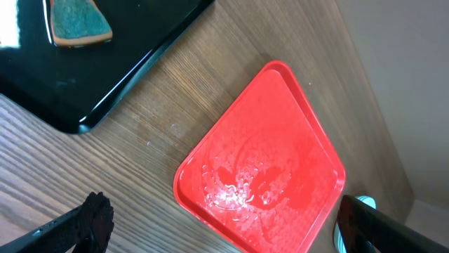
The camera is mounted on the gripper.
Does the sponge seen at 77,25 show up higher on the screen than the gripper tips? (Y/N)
Y
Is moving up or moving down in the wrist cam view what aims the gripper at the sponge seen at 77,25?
up
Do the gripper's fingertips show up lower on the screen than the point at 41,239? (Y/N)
N
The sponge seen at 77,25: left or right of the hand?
left
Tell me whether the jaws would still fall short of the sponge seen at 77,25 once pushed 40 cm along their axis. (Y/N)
N
